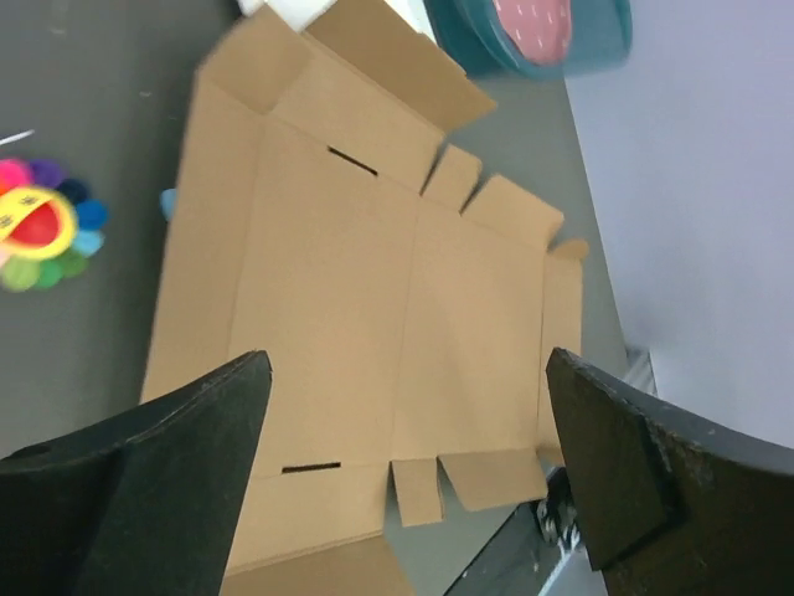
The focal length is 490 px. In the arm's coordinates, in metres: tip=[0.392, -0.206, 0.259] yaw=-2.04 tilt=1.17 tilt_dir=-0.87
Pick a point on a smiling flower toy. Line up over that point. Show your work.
Smiling flower toy: pixel (51, 217)
Going straight down, the gripper lands at: (183, 364)
Gap right in the image ≈ -0.076 m
Gap up in the image ≈ 0.081 m
Image right, in the arm's axes = (cos(yaw), sin(yaw)) = (cos(-2.04), sin(-2.04)) = (-0.452, -0.892)
Image up, in the arm's axes = (-sin(yaw), cos(yaw)) = (0.892, -0.452)
Move = gap right × image right + gap up × image up = -0.076 × (-0.452, -0.892) + 0.081 × (0.892, -0.452) = (0.107, 0.031) m
Target = tip + move = (0.392, -0.206) + (0.107, 0.031) = (0.499, -0.175) m
Distance to move = √(0.107² + 0.031²) = 0.111 m
Lined up already (within 0.02 m)? 0.111 ≥ 0.02, so no
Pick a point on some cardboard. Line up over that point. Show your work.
Cardboard: pixel (343, 245)
Going straight down, the gripper lands at: (183, 364)
Gap right in the image ≈ 0.135 m
Gap up in the image ≈ 0.103 m
Image right, in the arm's axes = (cos(yaw), sin(yaw)) = (cos(-2.04), sin(-2.04)) = (-0.452, -0.892)
Image up, in the arm's axes = (-sin(yaw), cos(yaw)) = (0.892, -0.452)
Move = gap right × image right + gap up × image up = 0.135 × (-0.452, -0.892) + 0.103 × (0.892, -0.452) = (0.031, -0.167) m
Target = tip + move = (0.392, -0.206) + (0.031, -0.167) = (0.423, -0.373) m
Distance to move = √(0.031² + (-0.167)²) = 0.170 m
Lined up already (within 0.02 m)? 0.170 ≥ 0.02, so no
